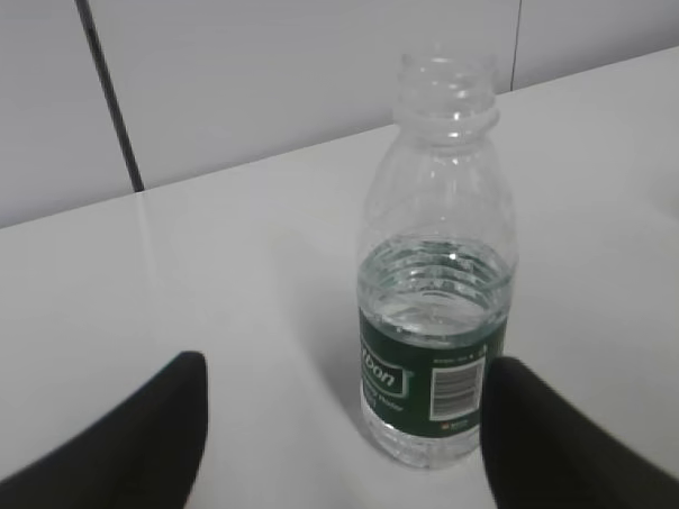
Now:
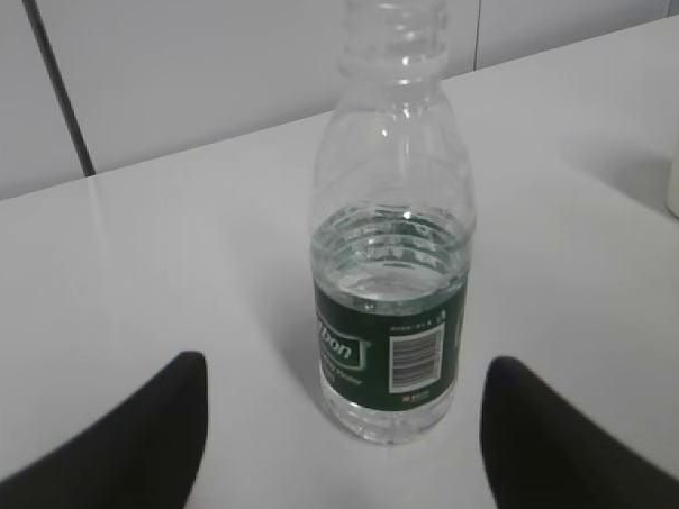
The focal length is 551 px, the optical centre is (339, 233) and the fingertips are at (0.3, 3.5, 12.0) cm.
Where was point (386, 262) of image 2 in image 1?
[426, 292]
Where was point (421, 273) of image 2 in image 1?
[461, 306]
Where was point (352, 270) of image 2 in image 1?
[394, 299]
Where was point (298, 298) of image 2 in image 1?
[342, 321]
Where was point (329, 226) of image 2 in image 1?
[375, 257]
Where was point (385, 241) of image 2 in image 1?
[426, 272]
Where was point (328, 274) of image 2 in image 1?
[373, 304]
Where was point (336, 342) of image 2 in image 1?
[380, 369]
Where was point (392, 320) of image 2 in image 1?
[435, 353]
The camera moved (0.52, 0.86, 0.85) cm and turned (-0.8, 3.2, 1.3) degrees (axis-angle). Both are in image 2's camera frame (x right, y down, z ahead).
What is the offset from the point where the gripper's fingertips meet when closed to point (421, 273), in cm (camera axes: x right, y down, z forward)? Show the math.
Match in image 1: (461, 306)
Lens distortion: small
With the camera's turn undone = (461, 306) rotated by (0.8, -3.2, -1.3) degrees = (430, 295)
Disparity in y = 295 − 273 = 22 px
Pixels from centre = 295 − 233 = 62 px
Depth = (focal length × move down − pixels from centre × move ahead) / disparity = (551 × 0.86 − 62 × 0.85) / 22 = (473.86 − 52.7) / 22 = 421.16 / 22 = 19.1 cm
Right of the camera = (x − centre x) × depth / focal length = (421 − 339) × 19.1 / 551 = 2.8 cm
Down from the camera = (y − centre y) × depth / focal length = (273 − 233) × 19.1 / 551 = 1.4 cm
From the fingertips = (right, down, depth) − fingertips = (2.8, 1.4, 19.1) − (0.3, 3.5, 12.0) = (2.5, -2.1, 7.1) cm
Between the fingers? no
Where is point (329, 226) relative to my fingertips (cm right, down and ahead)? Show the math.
Match in image 1: (375, 257)
Lens distortion: small
With the camera's turn undone = (375, 257) rotated by (0.8, -3.2, -1.3) degrees = (345, 249)
Disparity in y = 249 − 226 = 23 px
Pixels from centre = 249 − 233 = 16 px
Depth = (focal length × move down − pixels from centre × move ahead) / disparity = (551 × 0.86 − 16 × 0.85) / 23 = (473.86 − 13.6) / 23 = 460.26 / 23 = 20.0 cm
Right of the camera = (x − centre x) × depth / focal length = (329 − 339) × 20.0 / 551 = -0.4 cm
Down from the camera = (y − centre y) × depth / focal length = (226 − 233) × 20.0 / 551 = -0.3 cm
From the fingertips = (right, down, depth) − fingertips = (-0.4, -0.3, 20.0) − (0.3, 3.5, 12.0) = (-0.7, -3.8, 8.0) cm
Between the fingers? no
